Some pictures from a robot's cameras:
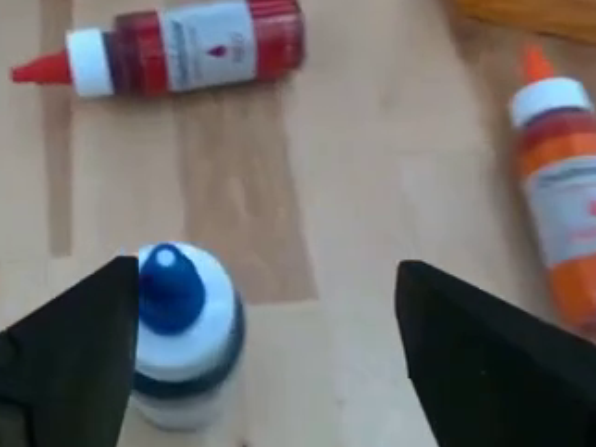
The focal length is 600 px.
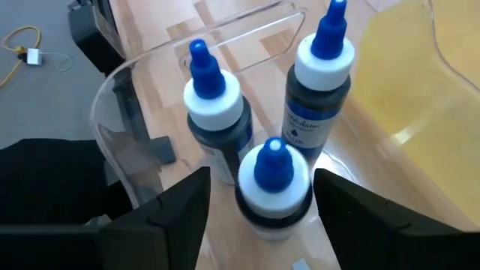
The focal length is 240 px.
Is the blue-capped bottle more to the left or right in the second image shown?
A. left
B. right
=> B.
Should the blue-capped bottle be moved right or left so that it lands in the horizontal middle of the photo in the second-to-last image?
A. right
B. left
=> A.
